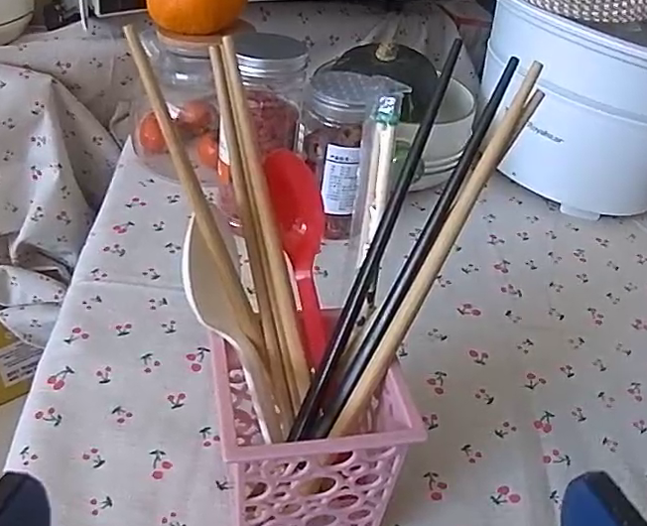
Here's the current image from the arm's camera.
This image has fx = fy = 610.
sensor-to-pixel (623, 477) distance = 13 inches
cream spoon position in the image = (219, 299)
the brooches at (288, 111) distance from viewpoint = No brooches in this image
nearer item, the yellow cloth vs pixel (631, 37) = Not in frame
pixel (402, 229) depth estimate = 20 inches
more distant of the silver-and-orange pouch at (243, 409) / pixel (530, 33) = No silver-and-orange pouch in view
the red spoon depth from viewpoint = 10 inches
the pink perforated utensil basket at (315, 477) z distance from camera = 9 inches
